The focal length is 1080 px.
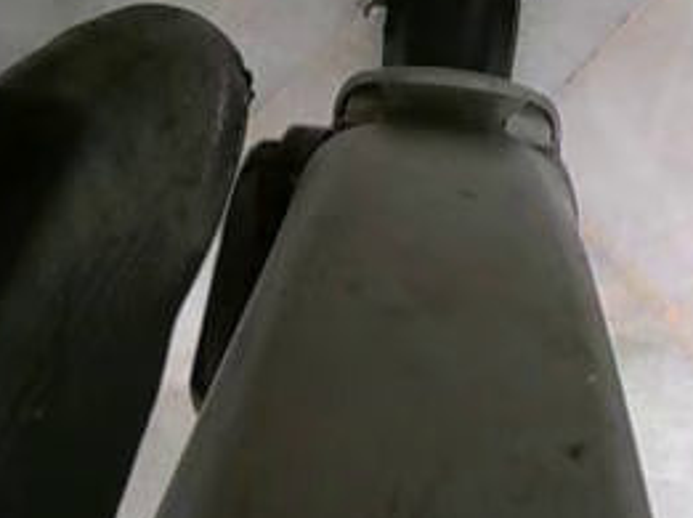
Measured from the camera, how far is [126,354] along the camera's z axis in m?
0.084

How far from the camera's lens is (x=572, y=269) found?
171mm

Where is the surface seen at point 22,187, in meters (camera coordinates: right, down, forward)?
(-0.021, -0.005, 0.074)

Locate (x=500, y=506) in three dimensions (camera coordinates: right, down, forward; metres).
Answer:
(0.018, 0.028, 0.123)

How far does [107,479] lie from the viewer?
0.280 feet

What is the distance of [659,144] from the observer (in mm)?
579

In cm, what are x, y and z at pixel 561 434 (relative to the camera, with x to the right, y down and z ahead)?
(2.7, 2.2, 13.3)

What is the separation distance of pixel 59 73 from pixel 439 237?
0.309ft

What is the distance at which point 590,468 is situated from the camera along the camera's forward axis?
130 millimetres

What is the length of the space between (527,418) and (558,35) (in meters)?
0.465

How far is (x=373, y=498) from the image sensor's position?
0.125 metres

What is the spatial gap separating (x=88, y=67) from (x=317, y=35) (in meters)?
0.511

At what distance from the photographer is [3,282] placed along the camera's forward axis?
0.072m

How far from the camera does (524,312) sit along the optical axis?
0.504 feet

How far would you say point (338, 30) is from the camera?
0.583 metres
